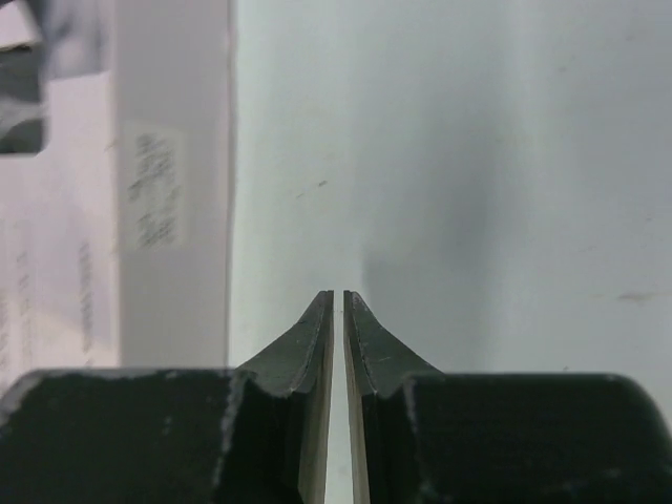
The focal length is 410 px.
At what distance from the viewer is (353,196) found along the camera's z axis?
0.18 metres

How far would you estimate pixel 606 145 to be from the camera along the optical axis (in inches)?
5.57

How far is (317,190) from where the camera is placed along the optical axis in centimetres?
18.8

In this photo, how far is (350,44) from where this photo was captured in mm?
178

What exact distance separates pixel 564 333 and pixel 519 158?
0.07 meters

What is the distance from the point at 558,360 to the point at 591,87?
0.314 ft

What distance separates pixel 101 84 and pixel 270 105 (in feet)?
0.22

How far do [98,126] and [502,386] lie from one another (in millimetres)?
183

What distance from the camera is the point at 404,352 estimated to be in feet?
0.31

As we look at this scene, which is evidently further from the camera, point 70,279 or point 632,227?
point 70,279

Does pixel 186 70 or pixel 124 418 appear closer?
pixel 124 418

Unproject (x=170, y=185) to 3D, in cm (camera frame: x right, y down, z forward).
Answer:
(-7.3, -3.2, 18.6)

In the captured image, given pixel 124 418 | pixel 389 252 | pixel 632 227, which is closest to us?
pixel 124 418

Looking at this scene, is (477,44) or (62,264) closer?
(477,44)

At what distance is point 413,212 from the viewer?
17.0 cm

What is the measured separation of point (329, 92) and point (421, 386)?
167 mm

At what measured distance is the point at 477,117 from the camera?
0.16 meters

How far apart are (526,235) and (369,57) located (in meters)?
0.10

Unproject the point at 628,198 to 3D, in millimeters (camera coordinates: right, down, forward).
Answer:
(97, -20, 141)

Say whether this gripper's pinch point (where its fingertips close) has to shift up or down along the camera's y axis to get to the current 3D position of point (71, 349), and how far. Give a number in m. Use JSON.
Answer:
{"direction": "down", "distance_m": 0.024}

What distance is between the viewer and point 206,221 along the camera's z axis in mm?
202

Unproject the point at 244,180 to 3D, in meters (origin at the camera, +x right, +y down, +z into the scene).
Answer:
(-0.045, -0.037, 0.205)

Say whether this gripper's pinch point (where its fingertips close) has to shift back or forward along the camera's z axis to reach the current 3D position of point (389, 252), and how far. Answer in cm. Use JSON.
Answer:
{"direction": "forward", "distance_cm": 2.6}

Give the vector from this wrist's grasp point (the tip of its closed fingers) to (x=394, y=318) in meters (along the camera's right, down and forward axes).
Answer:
(0.025, 0.009, 0.028)

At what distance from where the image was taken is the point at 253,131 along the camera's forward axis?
0.20 meters

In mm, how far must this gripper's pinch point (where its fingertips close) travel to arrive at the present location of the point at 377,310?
36

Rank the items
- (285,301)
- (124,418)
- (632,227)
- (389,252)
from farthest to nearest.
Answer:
(285,301) > (389,252) > (632,227) > (124,418)
